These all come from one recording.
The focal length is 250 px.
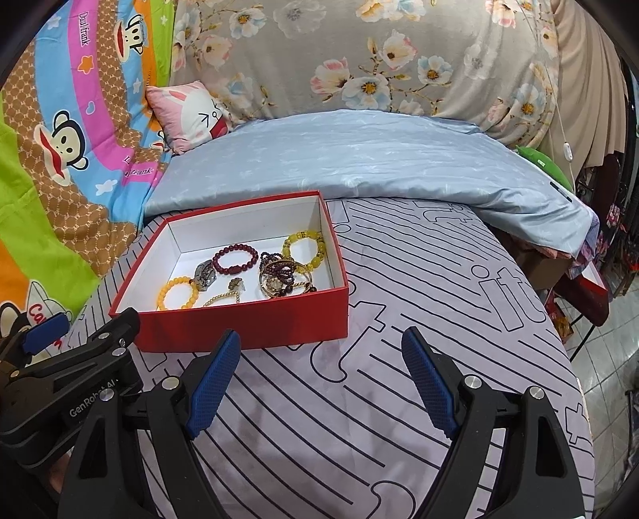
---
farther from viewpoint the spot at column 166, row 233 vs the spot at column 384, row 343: spot at column 166, row 233
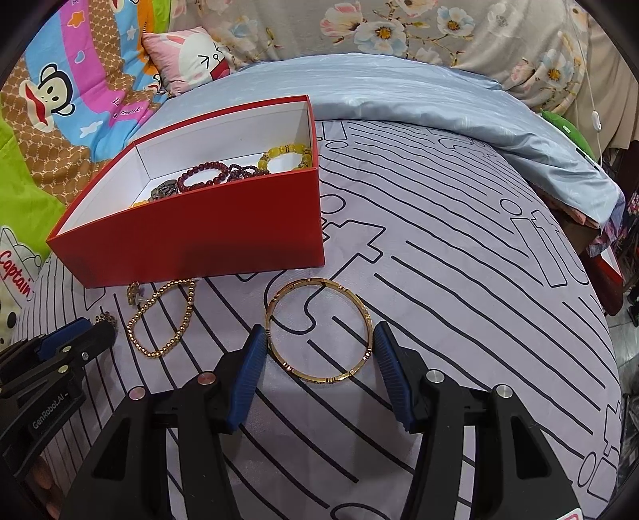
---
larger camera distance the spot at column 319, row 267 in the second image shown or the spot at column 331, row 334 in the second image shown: spot at column 319, row 267 in the second image shown
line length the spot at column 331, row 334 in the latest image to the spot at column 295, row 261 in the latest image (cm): 4.9
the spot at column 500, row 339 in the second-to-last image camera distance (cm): 19.4
